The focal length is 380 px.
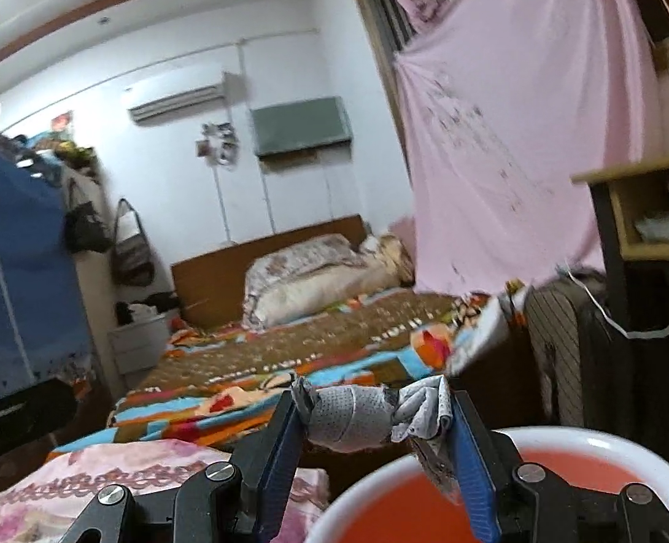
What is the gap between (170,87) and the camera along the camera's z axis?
7.881 ft

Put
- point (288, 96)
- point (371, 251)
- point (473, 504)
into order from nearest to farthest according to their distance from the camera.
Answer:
1. point (473, 504)
2. point (371, 251)
3. point (288, 96)

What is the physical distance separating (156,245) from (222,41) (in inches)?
68.48

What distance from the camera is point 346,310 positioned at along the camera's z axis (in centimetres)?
185.5

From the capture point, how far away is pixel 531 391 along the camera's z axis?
74.4cm

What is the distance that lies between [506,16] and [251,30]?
245.0 cm

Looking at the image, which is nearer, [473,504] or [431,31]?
[473,504]

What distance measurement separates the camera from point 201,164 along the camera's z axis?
258.5 centimetres

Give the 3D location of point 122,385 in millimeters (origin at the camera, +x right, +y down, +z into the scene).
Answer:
(-1287, 644, 1938)

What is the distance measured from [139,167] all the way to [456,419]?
2.94 m

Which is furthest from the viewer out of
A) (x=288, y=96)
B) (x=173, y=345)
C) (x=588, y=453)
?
(x=288, y=96)

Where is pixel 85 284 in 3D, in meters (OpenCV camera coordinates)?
(-1.441, 0.045, 1.840)

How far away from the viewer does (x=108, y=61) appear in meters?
2.42

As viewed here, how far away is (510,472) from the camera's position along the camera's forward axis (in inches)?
2.68

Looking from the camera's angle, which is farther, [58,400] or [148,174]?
[148,174]

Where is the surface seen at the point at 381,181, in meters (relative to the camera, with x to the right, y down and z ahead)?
(0.295, -0.584, 2.382)

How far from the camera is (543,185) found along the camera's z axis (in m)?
1.03

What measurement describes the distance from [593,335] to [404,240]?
5.489 ft

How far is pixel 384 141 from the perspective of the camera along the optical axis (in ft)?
7.10

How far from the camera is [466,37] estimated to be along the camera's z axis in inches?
46.27

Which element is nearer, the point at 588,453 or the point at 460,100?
the point at 588,453

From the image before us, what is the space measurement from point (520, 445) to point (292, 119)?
8.974ft

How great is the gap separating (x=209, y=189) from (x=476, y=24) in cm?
207.3
